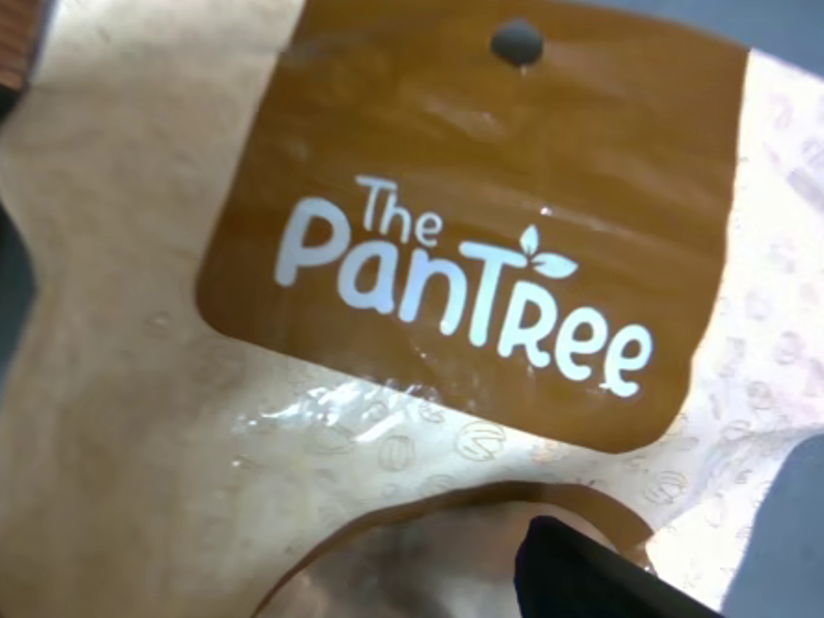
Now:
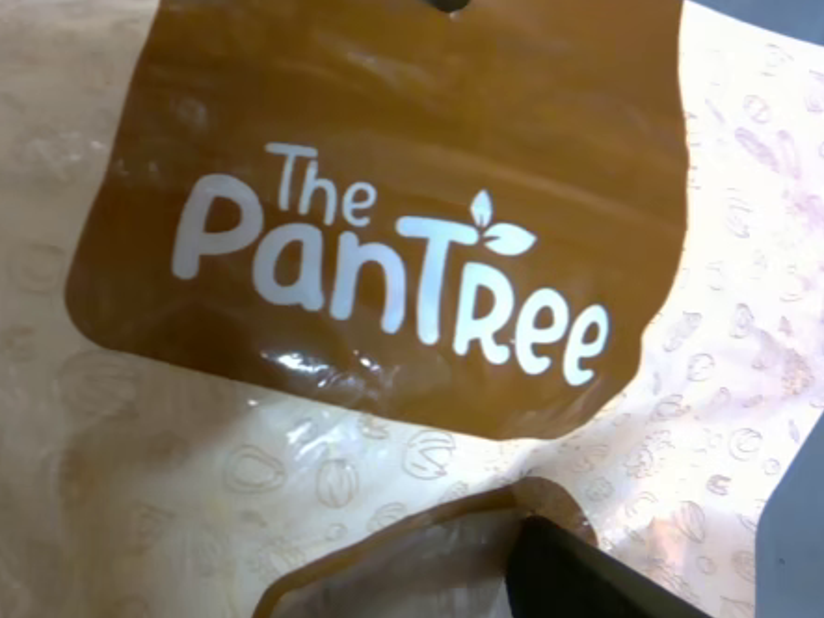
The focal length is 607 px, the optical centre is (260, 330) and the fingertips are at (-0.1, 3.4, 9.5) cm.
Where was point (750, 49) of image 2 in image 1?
[815, 97]
